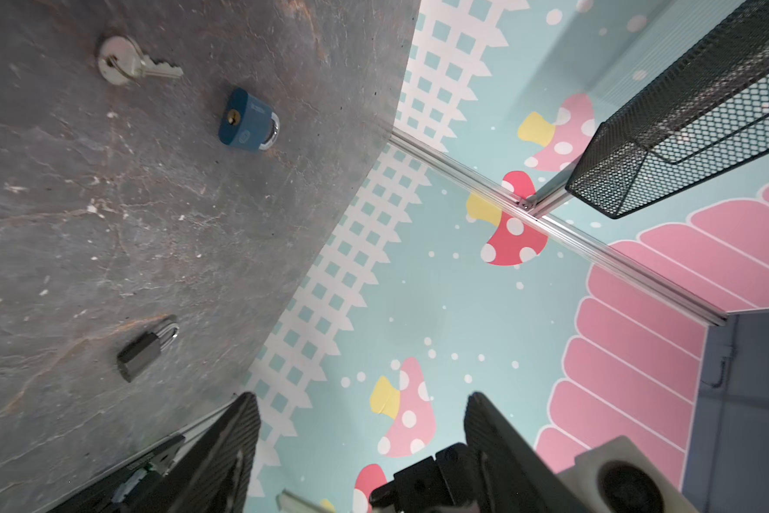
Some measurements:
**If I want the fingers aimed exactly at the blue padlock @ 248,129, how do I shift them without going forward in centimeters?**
Left by 7.9 cm, up by 6.1 cm.

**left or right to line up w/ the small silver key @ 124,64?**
Left.

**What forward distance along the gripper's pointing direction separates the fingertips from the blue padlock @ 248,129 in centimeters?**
About 16.7 cm.

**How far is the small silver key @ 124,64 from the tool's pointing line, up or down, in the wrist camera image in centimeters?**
Up by 9.7 cm.

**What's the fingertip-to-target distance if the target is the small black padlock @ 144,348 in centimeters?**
About 22.7 cm.

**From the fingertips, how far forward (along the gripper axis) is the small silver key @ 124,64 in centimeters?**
About 9.5 cm.

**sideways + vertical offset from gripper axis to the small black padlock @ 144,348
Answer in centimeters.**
Left by 17.3 cm, down by 9.0 cm.

